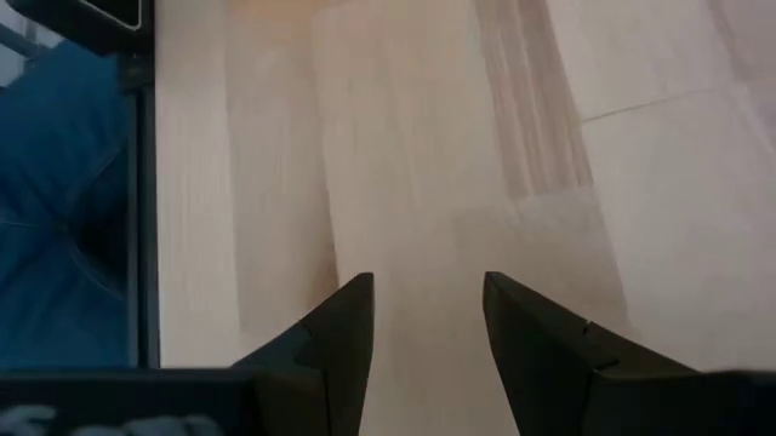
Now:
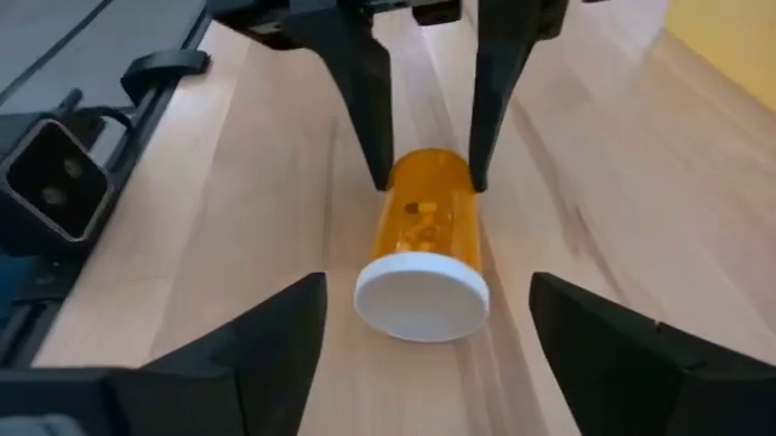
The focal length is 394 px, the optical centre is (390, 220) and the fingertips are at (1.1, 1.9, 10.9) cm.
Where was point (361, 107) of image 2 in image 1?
out of view
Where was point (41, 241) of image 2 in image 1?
[110, 35]
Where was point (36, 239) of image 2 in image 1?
[105, 33]
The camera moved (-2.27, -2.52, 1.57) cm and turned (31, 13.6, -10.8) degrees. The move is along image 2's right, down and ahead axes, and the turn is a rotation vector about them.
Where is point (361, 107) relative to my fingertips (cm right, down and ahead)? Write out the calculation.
Match in image 1: out of view, so can't triangulate
Estimated depth ≈ 16.6 cm
Right of the camera = (x - centre x) · depth / focal length = (361 - 390) · 16.6 / 394 = -1.2 cm
Down from the camera = (y - centre y) · depth / focal length = (107 - 220) · 16.6 / 394 = -4.8 cm
From the fingertips = (right, down, depth) - fingertips = (-1.2, -4.8, 16.6) - (1.1, 1.9, 10.9) = (-2.3, -6.7, 5.7) cm
Is that point where the fingertips would close? no
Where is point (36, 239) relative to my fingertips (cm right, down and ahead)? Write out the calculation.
Match in image 1: (105, 33)
Lens distortion: small
Without the rotation = (105, 33) rotated by (-31, -13.6, 10.8) degrees = (16, 184)
Shift in y = 184 - 239 = -55 px
Pixels from centre = 184 - 220 = -36 px
Depth = (focal length · move down - pixels from centre · move ahead) / shift = (394 · (-2.52) - (-36) · 1.57) / (-55) = (-992.88 - (-56.52)) / (-55) = -936.36 / (-55) = 17.0 cm
Right of the camera ≈ -15.5 cm
Down from the camera ≈ 0.8 cm
From the fingertips = (right, down, depth) - fingertips = (-15.5, 0.8, 17.0) - (1.1, 1.9, 10.9) = (-16.6, -1.1, 6.1) cm
Is that point where the fingertips would close? no
